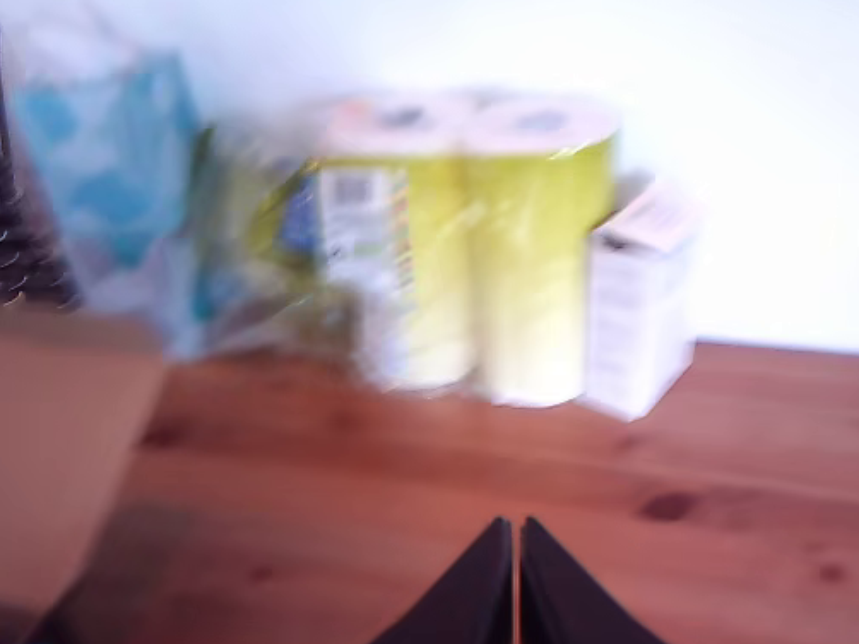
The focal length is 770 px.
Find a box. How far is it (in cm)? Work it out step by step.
Position in the image: (640, 339)
Edges: (636, 419), (646, 189)
Span in the image = sqrt((646 - 636)**2 + (419 - 189)**2) = 230 px
Actual span ~ 18.4 cm
Depth = focal length * actual span / span in the image = 770 * 18.4 / 230 = 61.6 cm
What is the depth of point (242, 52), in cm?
66.2
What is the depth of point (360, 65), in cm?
64.7
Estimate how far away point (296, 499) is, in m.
0.57
